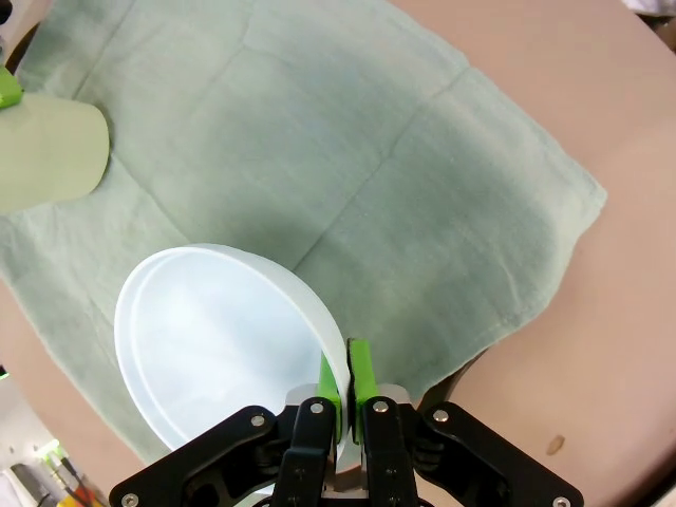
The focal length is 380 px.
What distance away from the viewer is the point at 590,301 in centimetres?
18.2

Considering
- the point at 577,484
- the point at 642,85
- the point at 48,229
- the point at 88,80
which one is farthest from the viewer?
the point at 48,229

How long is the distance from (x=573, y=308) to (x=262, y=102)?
0.207 meters

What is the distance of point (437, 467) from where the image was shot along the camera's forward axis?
97 mm

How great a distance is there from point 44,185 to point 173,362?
0.134 m

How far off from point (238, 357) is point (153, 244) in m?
0.102

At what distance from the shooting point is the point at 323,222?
203 mm

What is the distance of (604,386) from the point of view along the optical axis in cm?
18.5

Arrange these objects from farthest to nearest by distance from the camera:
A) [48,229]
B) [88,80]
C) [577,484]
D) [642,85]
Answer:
[48,229]
[88,80]
[577,484]
[642,85]

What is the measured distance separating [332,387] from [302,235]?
0.103 metres

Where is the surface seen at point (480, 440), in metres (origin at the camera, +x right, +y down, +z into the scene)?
(0.037, 0.048, 0.091)

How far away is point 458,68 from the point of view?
7.09 inches

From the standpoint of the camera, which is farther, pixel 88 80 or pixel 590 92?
pixel 88 80

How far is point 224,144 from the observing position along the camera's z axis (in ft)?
0.677

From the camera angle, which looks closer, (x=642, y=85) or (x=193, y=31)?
(x=642, y=85)

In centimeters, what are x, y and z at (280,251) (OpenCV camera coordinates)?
(-3.4, -0.5, 20.8)

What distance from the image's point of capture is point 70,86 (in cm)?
22.2

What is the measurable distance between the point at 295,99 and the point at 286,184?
1.85 inches

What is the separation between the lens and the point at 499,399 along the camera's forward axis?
0.655 ft

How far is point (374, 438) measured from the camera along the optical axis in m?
0.092

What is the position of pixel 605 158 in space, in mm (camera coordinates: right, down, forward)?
(144, -56, 170)

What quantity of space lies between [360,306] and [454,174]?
8.5 cm

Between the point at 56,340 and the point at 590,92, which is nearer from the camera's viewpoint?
the point at 590,92
